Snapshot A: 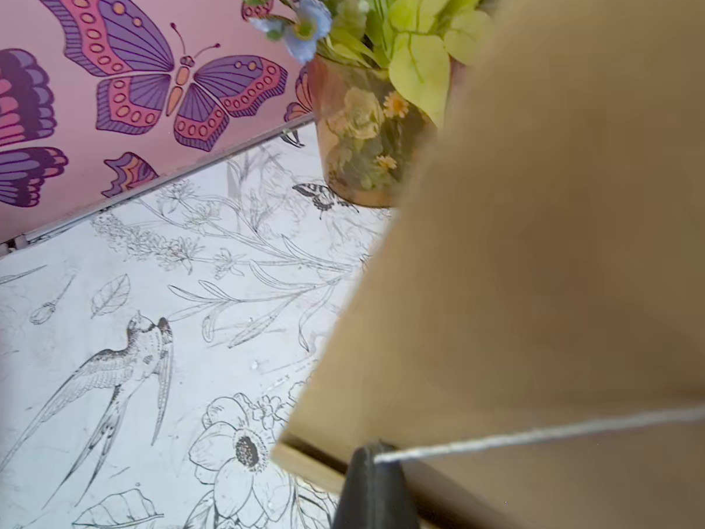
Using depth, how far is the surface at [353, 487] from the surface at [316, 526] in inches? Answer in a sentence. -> I get 9.3 inches.
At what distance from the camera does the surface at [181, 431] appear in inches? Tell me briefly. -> Approximately 12.7 inches.
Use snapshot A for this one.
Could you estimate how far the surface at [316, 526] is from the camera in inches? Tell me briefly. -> Close to 11.0 inches.
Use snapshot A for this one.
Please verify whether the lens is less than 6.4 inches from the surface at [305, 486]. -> no
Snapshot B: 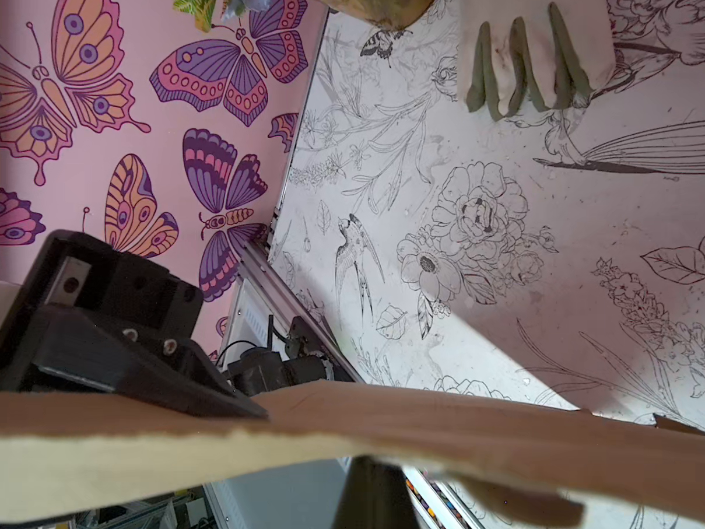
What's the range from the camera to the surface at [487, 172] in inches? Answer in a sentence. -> It's about 15.3 inches away.
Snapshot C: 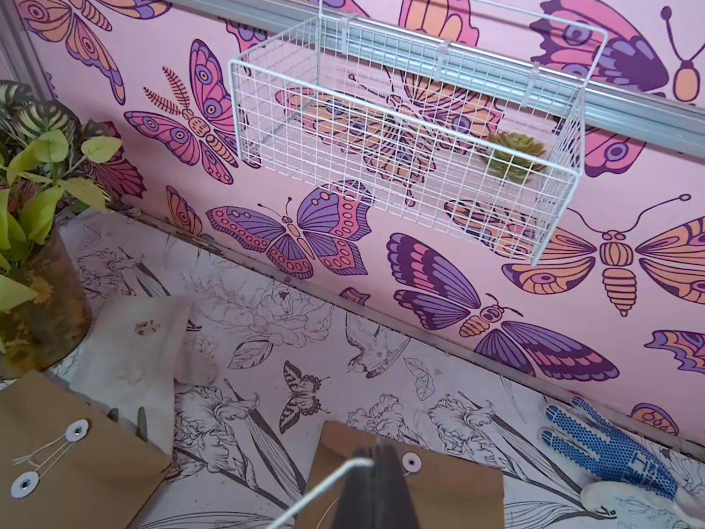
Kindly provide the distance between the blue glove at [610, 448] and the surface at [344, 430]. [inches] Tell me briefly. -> Close to 14.3 inches.
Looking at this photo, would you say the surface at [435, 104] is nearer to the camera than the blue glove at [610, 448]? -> yes
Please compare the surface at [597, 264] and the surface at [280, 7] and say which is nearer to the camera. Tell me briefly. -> the surface at [280, 7]
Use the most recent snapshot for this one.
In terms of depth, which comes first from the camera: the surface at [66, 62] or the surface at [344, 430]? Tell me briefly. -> Going with the surface at [344, 430].
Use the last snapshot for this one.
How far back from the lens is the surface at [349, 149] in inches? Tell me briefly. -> About 20.3 inches.
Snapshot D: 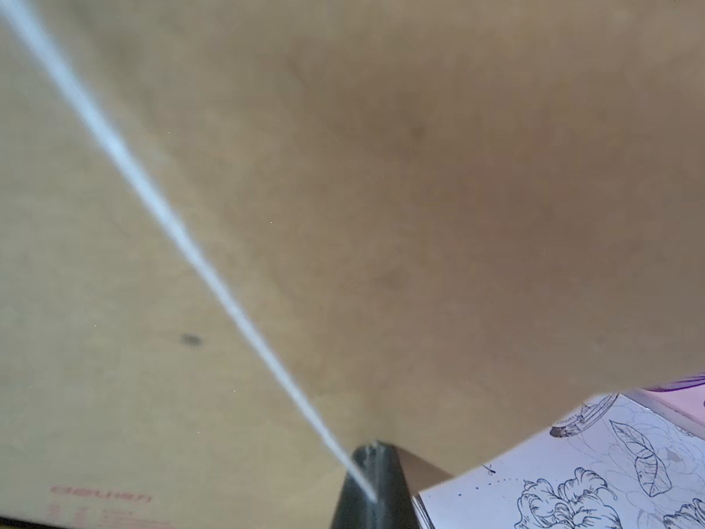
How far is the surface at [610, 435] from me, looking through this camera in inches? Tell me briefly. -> Close to 14.9 inches.
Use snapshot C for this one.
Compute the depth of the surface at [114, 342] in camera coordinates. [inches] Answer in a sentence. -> I'd say 22.8 inches.
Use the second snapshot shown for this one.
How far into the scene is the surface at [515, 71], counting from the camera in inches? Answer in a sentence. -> The camera is 13.8 inches from the surface at [515, 71].
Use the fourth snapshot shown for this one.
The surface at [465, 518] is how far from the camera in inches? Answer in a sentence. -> That's 12.9 inches.
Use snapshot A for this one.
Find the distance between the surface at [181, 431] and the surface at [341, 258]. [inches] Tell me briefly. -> Around 8.0 inches, point to point.
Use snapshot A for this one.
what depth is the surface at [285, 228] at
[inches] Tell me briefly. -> About 17.7 inches.
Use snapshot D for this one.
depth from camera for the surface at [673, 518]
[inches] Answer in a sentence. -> The surface at [673, 518] sits about 12.8 inches away.
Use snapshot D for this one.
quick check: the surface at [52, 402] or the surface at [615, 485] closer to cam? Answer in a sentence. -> The surface at [52, 402] is nearer the lens.
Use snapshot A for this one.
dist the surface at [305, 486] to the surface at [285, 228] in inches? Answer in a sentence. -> I'd say 9.7 inches.
